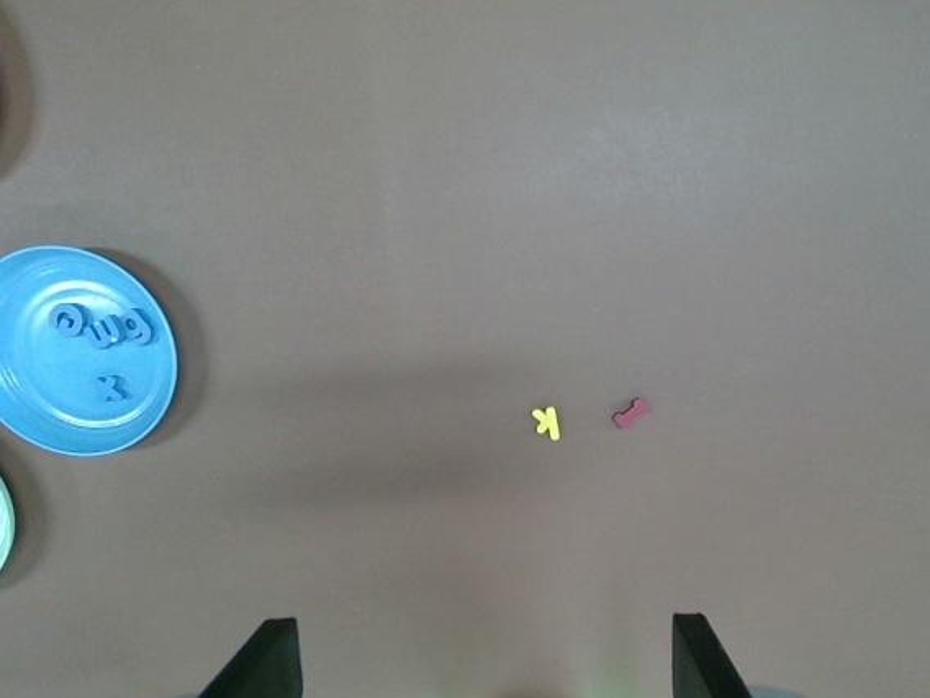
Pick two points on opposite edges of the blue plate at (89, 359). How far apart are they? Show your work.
Real size ≈ 19.3 cm
Edge pixels: (88, 253), (88, 454)
Size in pixels = 454 − 253 = 201 px
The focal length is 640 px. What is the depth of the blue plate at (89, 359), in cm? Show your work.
Distance from the camera = focal length × real size / size in pixels = 640 × 19.3 / 201 = 61.5 cm
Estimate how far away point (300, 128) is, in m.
0.56
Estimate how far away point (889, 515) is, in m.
0.65
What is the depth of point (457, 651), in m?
0.68
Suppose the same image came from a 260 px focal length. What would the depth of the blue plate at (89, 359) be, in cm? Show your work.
Distance from the camera = focal length × real size / size in pixels = 260 × 19.3 / 201 = 25.0 cm
